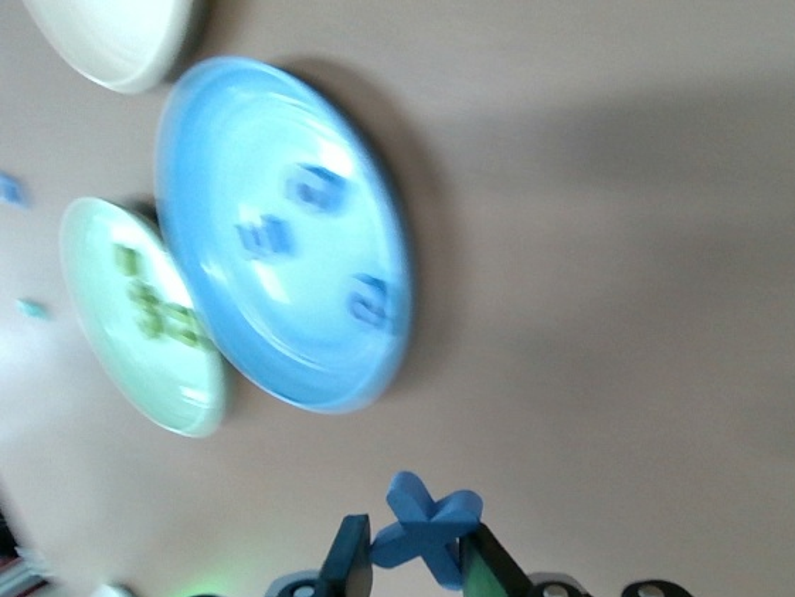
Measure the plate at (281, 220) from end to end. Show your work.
True size ≈ 20.4 cm
Edge pixels: (208, 60), (366, 404)
Size in the image = √((366 − 208)² + (404 − 60)²) = 379 px
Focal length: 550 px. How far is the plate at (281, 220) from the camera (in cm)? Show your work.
Depth = focal length × true size / size in the image = 550 × 20.4 / 379 = 29.6 cm
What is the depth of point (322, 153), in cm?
27.5
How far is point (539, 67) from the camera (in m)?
0.213
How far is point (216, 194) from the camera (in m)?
0.328
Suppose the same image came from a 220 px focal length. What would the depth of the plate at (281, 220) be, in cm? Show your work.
Depth = focal length × true size / size in the image = 220 × 20.4 / 379 = 11.8 cm
